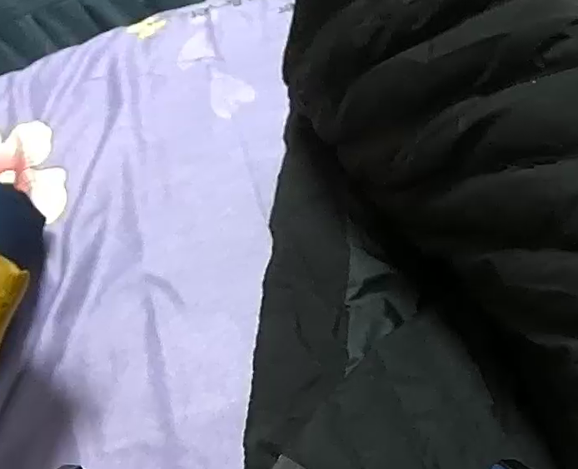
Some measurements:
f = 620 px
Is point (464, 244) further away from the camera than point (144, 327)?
No
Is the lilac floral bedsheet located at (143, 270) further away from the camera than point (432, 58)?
Yes
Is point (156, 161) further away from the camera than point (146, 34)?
No
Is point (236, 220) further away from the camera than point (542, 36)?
Yes
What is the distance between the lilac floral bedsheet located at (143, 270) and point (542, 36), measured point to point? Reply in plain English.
Around 32.6 centimeters.
